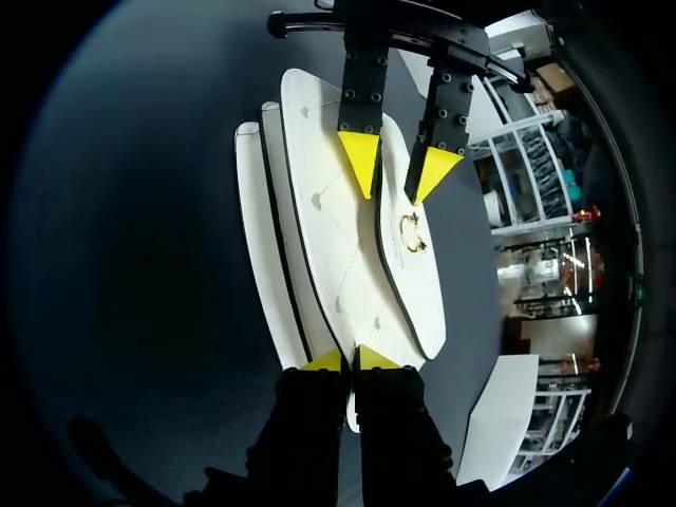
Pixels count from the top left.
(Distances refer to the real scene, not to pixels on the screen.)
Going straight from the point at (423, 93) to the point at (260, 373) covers 22.3 inches.
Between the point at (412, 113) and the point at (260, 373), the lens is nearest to the point at (260, 373).
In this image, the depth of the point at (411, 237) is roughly 5.9 inches.
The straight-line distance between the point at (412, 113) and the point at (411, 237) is 12.0 inches.
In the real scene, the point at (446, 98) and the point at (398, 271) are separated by 4.2 inches, point to point.
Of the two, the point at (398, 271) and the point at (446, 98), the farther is the point at (398, 271).
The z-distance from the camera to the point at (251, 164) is 5.0 inches.
